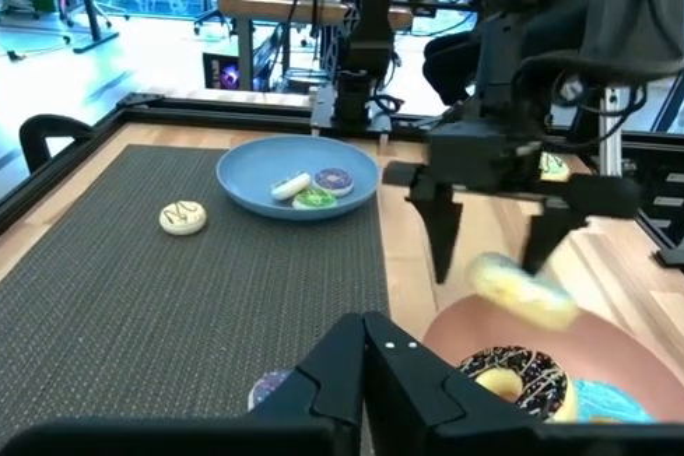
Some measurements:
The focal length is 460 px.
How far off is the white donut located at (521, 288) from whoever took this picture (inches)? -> 13.0 inches.
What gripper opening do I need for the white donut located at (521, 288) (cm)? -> 3.1 centimeters.
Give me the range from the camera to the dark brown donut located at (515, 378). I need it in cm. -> 29.3 centimeters.
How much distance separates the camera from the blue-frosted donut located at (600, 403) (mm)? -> 298 millimeters.
